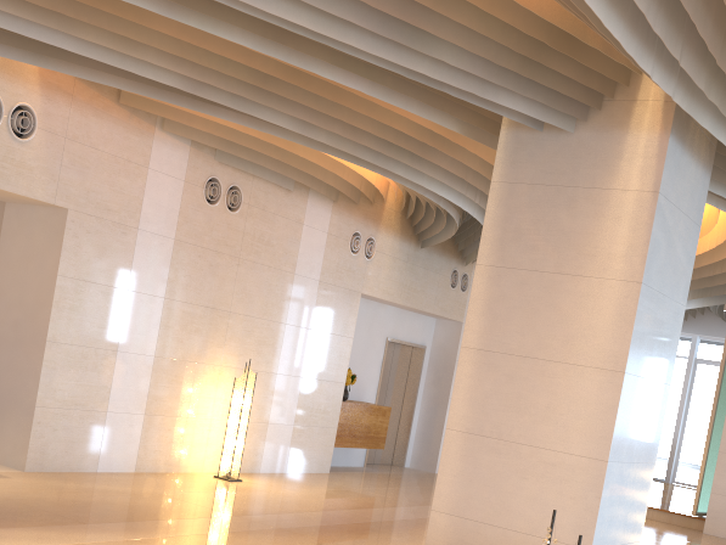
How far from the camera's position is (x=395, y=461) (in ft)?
59.9

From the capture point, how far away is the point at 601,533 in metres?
7.54

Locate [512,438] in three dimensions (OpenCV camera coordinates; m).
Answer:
(1.08, 1.20, 7.82)

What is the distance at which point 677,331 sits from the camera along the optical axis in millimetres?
8529

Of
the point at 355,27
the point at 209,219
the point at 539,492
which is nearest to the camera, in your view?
the point at 355,27

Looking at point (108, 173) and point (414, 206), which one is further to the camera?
point (414, 206)

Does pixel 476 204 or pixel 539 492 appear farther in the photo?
pixel 476 204

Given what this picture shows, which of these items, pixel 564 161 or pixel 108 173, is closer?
pixel 564 161

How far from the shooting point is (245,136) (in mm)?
12043

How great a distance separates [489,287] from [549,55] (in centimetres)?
172

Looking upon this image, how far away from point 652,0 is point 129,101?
6.43 meters

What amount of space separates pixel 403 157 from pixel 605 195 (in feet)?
10.2

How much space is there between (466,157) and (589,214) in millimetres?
3311

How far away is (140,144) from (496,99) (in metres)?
4.92

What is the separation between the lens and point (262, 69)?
8704 mm

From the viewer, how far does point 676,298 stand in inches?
329

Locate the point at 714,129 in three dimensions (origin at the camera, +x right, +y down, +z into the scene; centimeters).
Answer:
(230, -92, 739)

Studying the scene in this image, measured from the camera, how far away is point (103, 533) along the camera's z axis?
7.97 metres

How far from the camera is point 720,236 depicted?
14.3 m

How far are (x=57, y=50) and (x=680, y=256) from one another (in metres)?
5.10

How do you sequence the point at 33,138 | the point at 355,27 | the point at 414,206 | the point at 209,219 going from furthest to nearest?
the point at 414,206, the point at 209,219, the point at 33,138, the point at 355,27

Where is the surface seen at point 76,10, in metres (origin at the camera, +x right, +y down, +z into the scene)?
(-2.03, -1.84, 7.76)

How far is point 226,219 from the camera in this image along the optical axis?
12574 millimetres
